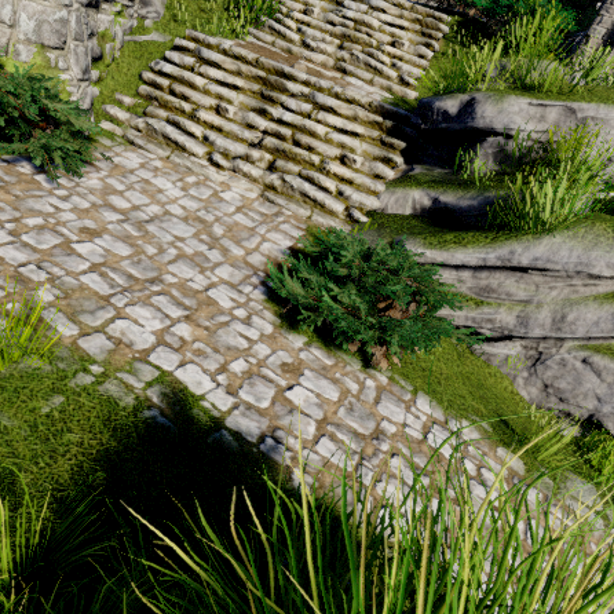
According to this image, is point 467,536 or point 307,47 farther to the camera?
point 307,47

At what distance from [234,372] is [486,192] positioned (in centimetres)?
469

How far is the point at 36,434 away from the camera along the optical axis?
266cm

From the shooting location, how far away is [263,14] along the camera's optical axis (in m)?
10.5

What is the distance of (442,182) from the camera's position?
288 inches

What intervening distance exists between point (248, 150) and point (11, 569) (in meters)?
6.81

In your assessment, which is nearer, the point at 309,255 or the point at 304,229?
the point at 309,255

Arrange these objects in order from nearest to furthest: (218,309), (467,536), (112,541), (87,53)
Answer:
(467,536), (112,541), (218,309), (87,53)

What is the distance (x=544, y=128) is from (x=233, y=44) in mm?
6050

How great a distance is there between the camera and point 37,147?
536cm

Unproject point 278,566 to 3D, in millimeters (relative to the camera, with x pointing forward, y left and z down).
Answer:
(1515, 103, 943)

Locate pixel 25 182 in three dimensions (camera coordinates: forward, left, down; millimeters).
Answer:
(5147, 3416, -1497)

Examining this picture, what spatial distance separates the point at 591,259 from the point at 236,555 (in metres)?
5.18

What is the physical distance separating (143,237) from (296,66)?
18.7 feet

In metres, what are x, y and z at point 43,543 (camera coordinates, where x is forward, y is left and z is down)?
(2.15, 1.43, 1.28)

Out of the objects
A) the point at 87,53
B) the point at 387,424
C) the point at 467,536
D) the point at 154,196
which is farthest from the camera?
the point at 87,53

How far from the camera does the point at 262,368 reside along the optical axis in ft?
13.8

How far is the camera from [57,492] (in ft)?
7.92

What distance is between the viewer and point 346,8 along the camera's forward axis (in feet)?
36.5

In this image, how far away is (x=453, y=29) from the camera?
11727 mm

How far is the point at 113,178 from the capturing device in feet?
20.2

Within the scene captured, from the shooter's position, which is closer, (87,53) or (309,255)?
(309,255)

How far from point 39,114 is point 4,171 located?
114 cm
